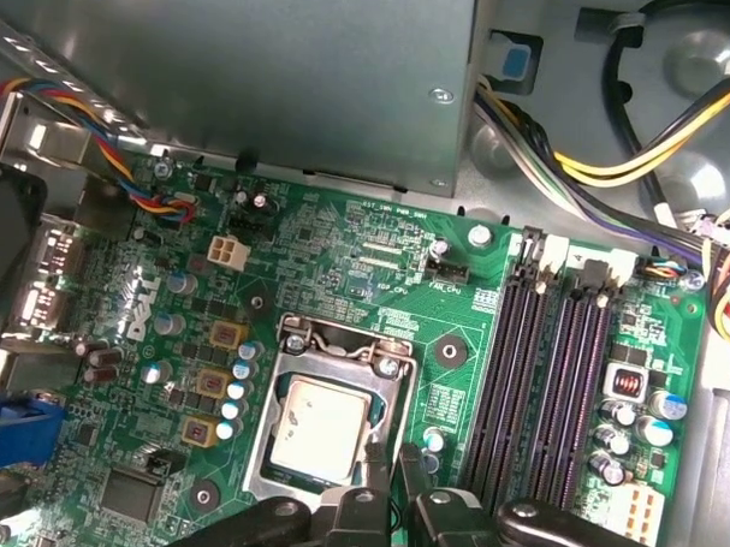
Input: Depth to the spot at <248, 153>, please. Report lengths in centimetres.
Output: ~19.8 centimetres
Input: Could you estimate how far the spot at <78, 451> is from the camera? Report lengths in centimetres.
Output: ~18.5 centimetres
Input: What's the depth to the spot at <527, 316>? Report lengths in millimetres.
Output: ~166 millimetres
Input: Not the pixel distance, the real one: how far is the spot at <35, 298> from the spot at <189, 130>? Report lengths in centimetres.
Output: ~9.4 centimetres
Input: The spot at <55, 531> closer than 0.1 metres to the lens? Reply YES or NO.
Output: NO
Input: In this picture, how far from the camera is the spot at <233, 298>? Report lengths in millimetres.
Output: ~188 millimetres
